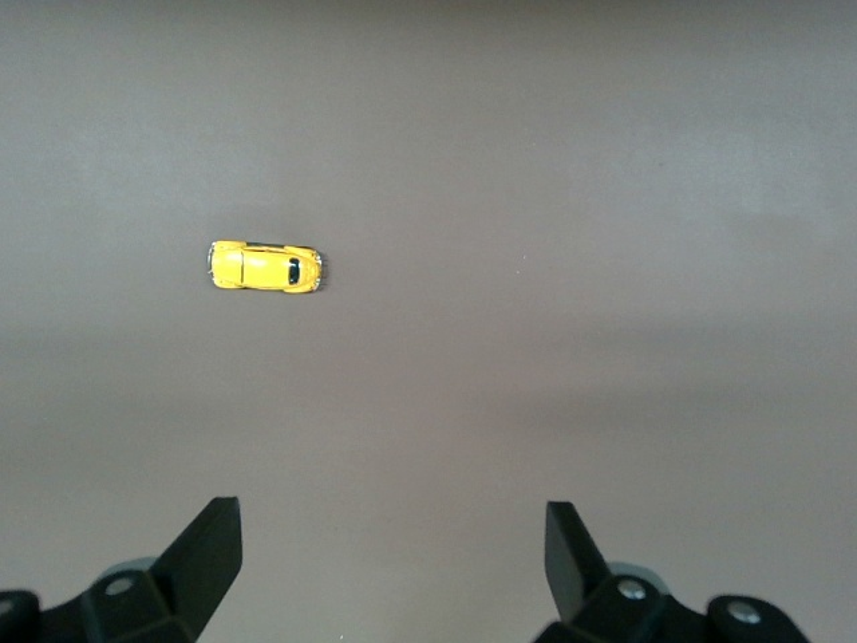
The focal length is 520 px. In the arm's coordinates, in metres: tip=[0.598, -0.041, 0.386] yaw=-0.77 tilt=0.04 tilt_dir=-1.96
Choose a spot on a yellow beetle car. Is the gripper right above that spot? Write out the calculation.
Yellow beetle car: at (239, 264)
Spot straight below the gripper: (412, 325)
Error right in the picture: about -0.165 m
Error up in the picture: about 0.067 m
Picture right, in the arm's axes = (cos(yaw), sin(yaw)) = (cos(-0.77), sin(-0.77)) = (0.718, -0.696)
Picture up, in the arm's axes = (-sin(yaw), cos(yaw)) = (0.696, 0.718)
Move = error right * picture right + error up * picture up = -0.165 * (0.718, -0.696) + 0.067 * (0.696, 0.718) = (-0.072, 0.163) m
New position = tip + move = (0.598, -0.041) + (-0.072, 0.163) = (0.526, 0.122) m
Distance to move = sqrt((-0.072)^2 + 0.163^2) = 0.178 m
Lined up (within 0.02 m)? 0.178 >= 0.02, so no
